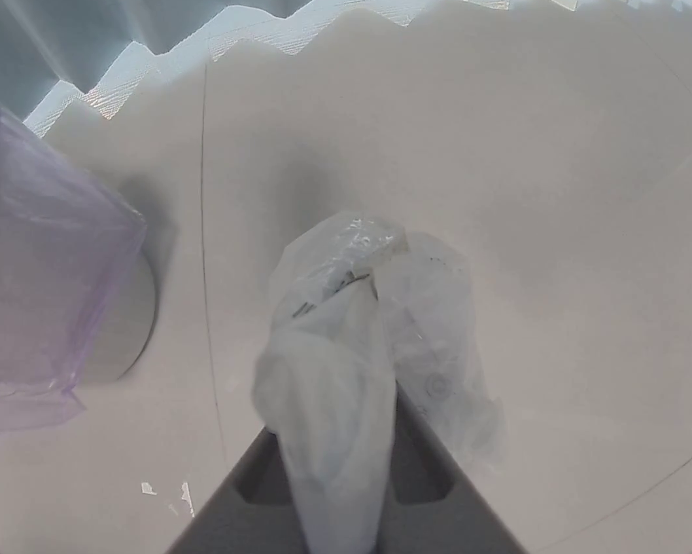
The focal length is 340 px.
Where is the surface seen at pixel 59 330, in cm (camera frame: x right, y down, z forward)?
(-20.0, 4.8, 19.9)

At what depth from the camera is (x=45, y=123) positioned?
1.549 feet

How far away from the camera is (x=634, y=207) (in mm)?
318

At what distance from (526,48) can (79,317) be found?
25.01 inches

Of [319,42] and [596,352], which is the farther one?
[319,42]

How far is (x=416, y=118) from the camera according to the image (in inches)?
15.26

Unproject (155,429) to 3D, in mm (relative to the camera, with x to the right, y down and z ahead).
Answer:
(-188, 160, 311)

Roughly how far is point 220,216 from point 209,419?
218 millimetres

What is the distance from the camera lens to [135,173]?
0.41 meters

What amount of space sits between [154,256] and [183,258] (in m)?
0.04

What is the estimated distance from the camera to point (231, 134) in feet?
1.34

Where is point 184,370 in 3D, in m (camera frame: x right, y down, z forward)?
(-0.162, 0.100, 0.330)

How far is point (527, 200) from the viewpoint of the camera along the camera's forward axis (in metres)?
0.34

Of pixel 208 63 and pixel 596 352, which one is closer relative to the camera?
pixel 596 352

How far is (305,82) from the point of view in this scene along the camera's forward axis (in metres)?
0.42

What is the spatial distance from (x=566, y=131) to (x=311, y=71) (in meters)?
0.36

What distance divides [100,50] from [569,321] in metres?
0.77

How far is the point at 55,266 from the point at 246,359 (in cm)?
18.9

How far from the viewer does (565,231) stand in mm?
328

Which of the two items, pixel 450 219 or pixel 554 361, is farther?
pixel 450 219

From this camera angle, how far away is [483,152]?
0.36 m
